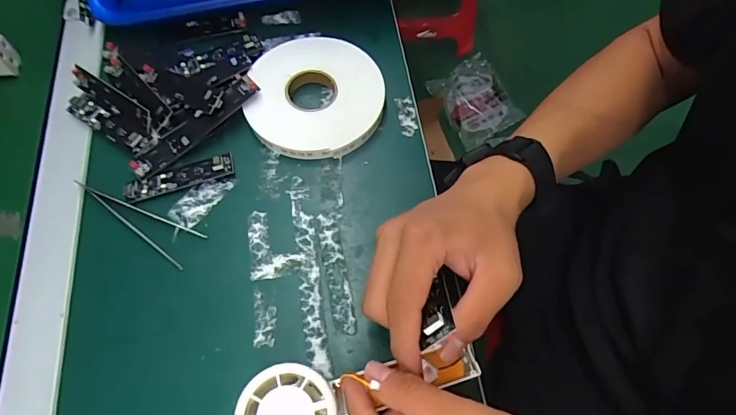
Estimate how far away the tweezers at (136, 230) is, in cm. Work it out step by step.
Opposite edges: (74, 180), (207, 238)
Actual span across the view ≈ 11.9 cm
Span in pixels = √((207 - 74)² + (238 - 180)²) = 145 px
Focal length ≈ 430 px
Depth = focal length · actual span / span in pixels = 430 · 11.9 / 145 = 35.3 cm
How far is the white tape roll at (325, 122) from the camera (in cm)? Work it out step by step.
Opposite edges: (242, 105), (384, 104)
Actual span across the view ≈ 12.9 cm
Span in pixels = √((384 - 242)² + (105 - 104)²) = 142 px
Depth = focal length · actual span / span in pixels = 430 · 12.9 / 142 = 39.1 cm
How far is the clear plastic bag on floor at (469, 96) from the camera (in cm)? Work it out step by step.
Opposite edges: (455, 67), (501, 140)
Actual span across the view ≈ 26.5 cm
Span in pixels = √((501 - 455)² + (140 - 67)²) = 86 px
Depth = focal length · actual span / span in pixels = 430 · 26.5 / 86 = 132.5 cm
